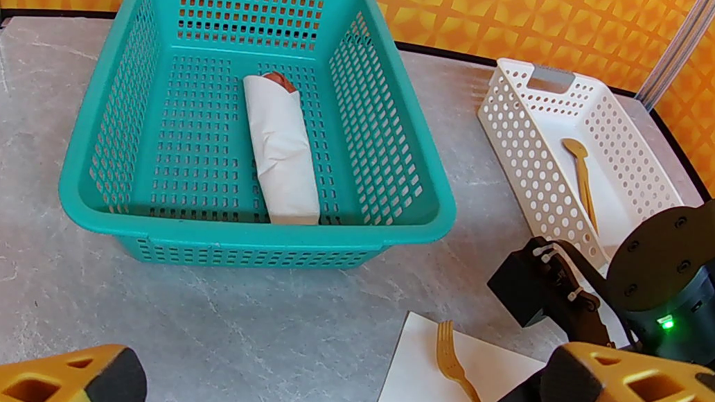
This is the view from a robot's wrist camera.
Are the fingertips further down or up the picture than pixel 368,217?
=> Down
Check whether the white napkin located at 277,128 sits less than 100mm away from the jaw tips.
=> No
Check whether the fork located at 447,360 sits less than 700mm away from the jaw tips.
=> Yes
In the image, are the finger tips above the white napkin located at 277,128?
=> No
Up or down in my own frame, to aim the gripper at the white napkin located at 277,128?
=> Down
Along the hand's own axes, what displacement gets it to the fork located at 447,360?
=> Right by 105mm, down by 230mm, forward by 153mm
